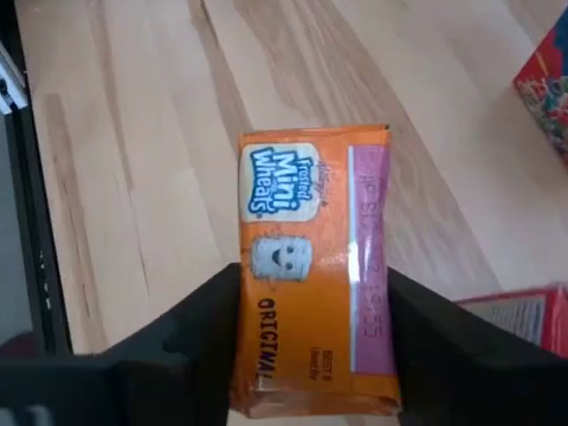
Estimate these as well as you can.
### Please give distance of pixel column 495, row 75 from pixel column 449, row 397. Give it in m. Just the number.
0.221

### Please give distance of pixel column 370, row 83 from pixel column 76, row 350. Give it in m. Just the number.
0.233

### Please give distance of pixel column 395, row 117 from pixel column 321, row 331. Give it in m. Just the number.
0.177

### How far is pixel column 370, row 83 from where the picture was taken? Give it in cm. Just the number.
23.8

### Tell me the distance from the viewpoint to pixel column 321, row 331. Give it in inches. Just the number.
3.2

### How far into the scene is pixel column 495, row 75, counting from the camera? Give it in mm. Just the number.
230

